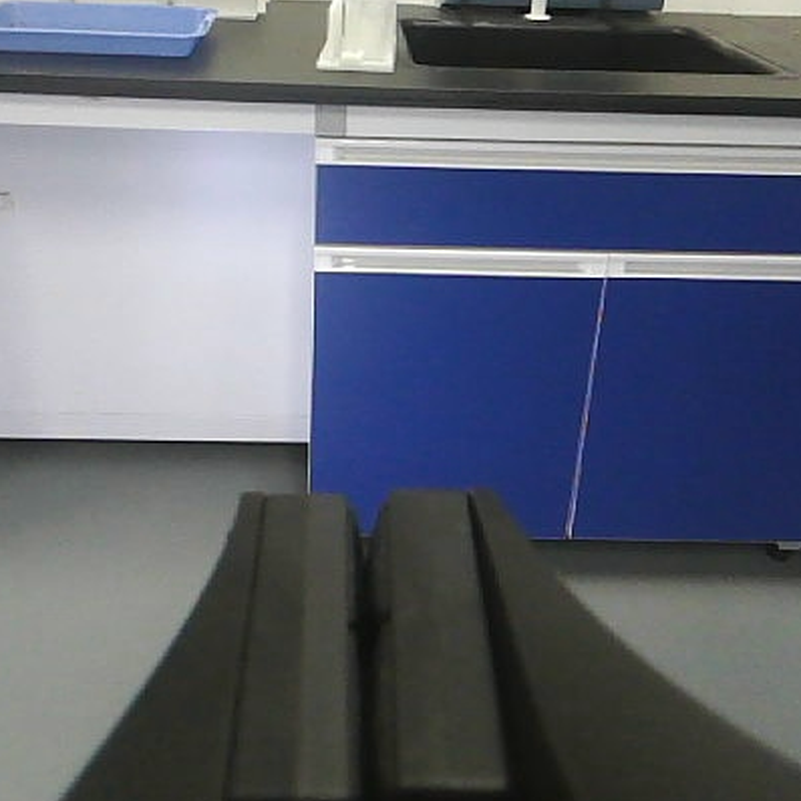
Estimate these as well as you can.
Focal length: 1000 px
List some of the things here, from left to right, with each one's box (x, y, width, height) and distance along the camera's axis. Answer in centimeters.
- blue cabinet: [312, 272, 288, 265]; 137.6 cm
- black sink: [401, 18, 382, 56]; 167.2 cm

